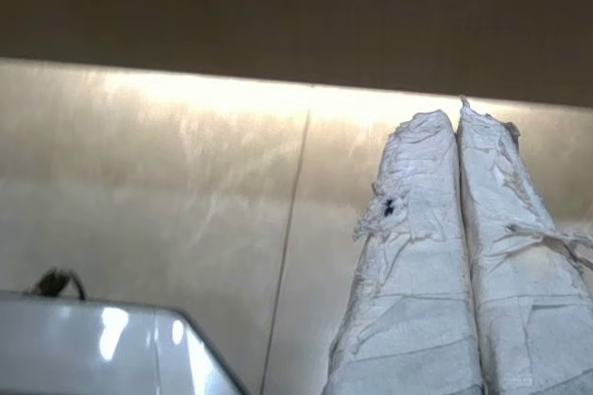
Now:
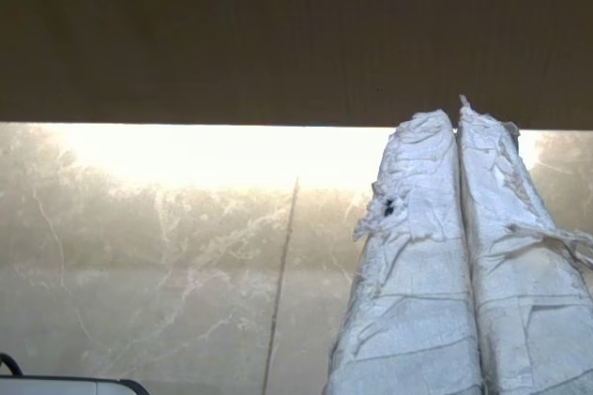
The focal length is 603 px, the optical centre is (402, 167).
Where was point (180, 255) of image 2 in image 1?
[204, 180]
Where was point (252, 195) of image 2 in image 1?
[268, 127]
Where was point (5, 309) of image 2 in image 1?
[54, 219]
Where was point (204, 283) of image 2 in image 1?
[225, 207]
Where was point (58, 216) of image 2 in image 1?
[93, 136]
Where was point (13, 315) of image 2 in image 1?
[62, 225]
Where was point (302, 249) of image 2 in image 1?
[311, 181]
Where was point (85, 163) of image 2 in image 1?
[115, 84]
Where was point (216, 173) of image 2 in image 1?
[234, 103]
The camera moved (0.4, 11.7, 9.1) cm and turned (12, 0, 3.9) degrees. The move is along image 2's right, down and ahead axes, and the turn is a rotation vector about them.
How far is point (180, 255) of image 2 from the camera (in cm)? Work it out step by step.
Match in image 1: (204, 180)
Lens distortion: small
Without the rotation = (204, 180) rotated by (-12, 0, -3.9) degrees = (204, 323)
Parallax in y = 323 - 255 = 68 px
Pixels from centre = 323 - 167 = 156 px
Depth = (focal length · move down - pixels from centre · move ahead) / parallax = (603 · 11.7 - 156 · 9.1) / 68 = (7055.1 - 1419.6) / 68 = 5635.5 / 68 = 82.9 cm
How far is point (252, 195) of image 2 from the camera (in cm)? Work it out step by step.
Match in image 1: (268, 127)
Lens distortion: small
Without the rotation = (268, 127) rotated by (-12, 0, -3.9) degrees = (269, 263)
Parallax in y = 263 - 195 = 68 px
Pixels from centre = 263 - 167 = 96 px
Depth = (focal length · move down - pixels from centre · move ahead) / parallax = (603 · 11.7 - 96 · 9.1) / 68 = (7055.1 - 873.6) / 68 = 6181.5 / 68 = 90.9 cm
